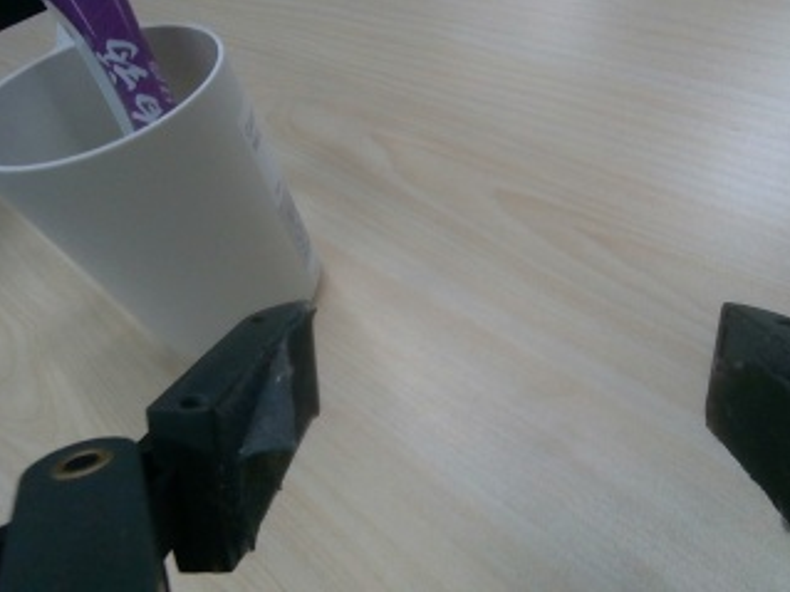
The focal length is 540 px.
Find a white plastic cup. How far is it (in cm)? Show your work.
Position in the image: (162, 204)
Opposite edges: (53, 241), (260, 135)
Apparent size = √((260 − 53)² + (241 − 135)²) = 233 px
Real size ≈ 6.7 cm
Distance = focal length × real size / apparent size = 540 × 6.7 / 233 = 15.5 cm
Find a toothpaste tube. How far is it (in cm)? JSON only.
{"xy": [100, 23], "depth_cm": 15.1}
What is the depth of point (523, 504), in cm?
16.1
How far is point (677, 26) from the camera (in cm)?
32.1
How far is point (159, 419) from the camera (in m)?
0.064
